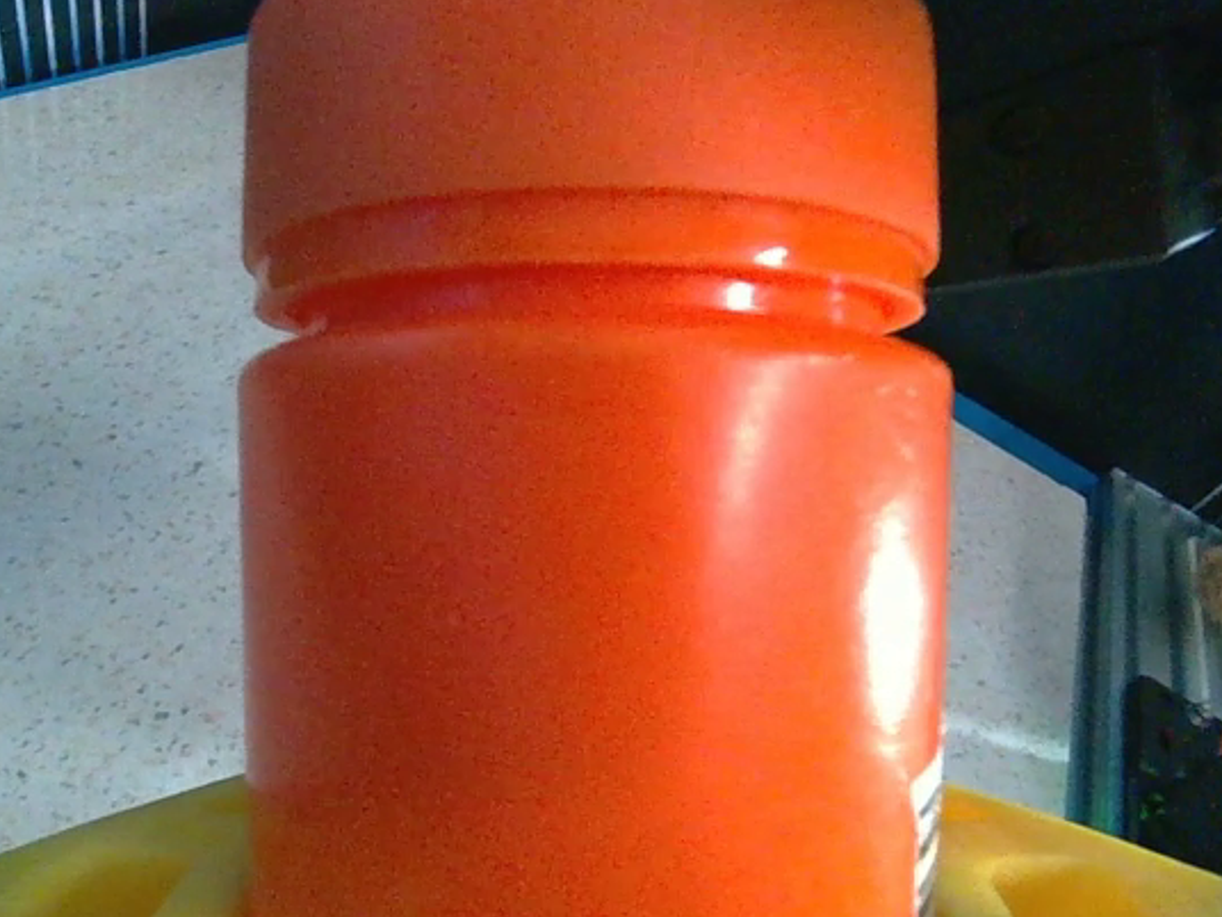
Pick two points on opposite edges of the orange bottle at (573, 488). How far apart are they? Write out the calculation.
Actual size ~ 4.7 cm
Opposite edges: (242, 488), (947, 488)
Apparent size = 947 - 242 = 705 px
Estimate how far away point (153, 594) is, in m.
0.34
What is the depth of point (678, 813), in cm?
5.0
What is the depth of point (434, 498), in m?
0.05
